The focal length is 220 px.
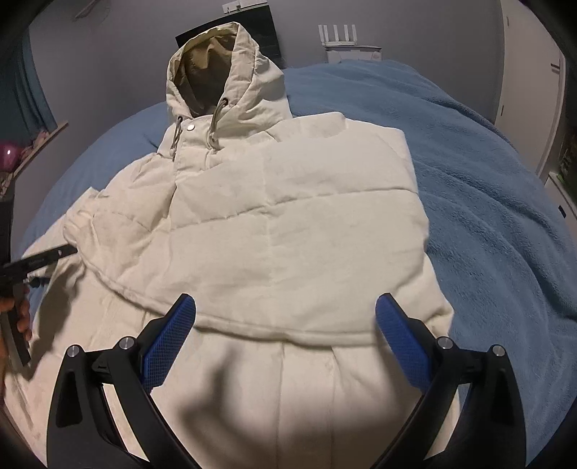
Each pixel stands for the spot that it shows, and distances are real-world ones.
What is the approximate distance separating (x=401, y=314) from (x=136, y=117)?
122.5cm

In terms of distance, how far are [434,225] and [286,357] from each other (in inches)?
7.11

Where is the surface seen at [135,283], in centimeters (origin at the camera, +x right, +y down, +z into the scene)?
(-16.4, 4.9, 19.6)

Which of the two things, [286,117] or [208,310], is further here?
[286,117]

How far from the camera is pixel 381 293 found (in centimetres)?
13.9

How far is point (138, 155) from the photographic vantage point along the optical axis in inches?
17.89

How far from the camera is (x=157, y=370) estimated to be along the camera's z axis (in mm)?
63

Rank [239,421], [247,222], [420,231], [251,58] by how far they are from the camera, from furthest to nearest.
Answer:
1. [251,58]
2. [247,222]
3. [420,231]
4. [239,421]

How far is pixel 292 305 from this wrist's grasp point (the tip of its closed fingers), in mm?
26

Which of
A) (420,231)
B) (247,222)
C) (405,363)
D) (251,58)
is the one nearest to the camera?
(405,363)

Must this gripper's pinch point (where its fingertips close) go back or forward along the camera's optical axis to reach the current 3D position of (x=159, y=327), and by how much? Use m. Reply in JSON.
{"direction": "back", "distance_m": 0.053}

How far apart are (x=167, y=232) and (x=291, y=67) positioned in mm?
1603

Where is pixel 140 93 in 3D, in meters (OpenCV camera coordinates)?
(-1.345, -1.317, 1.376)

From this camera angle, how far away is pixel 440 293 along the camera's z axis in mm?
135

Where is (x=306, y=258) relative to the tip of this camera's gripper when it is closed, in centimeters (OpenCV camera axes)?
(1.3, -2.1, 3.7)

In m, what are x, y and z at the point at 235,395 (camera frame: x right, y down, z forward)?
(-0.037, 0.113, 0.127)

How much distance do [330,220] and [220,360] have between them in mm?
141

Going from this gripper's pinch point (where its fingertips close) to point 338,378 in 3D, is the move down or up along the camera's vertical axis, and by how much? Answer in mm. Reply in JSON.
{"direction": "down", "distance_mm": 59}

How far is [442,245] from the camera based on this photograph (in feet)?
0.567

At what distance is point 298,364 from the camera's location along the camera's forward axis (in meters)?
0.139

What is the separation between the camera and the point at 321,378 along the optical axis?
0.128 metres

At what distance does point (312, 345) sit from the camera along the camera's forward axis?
0.147 meters

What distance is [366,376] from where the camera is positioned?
0.119 m

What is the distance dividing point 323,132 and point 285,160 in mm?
84

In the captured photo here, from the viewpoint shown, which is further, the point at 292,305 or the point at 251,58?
the point at 251,58

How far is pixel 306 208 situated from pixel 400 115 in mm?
274

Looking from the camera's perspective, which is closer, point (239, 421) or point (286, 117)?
point (239, 421)
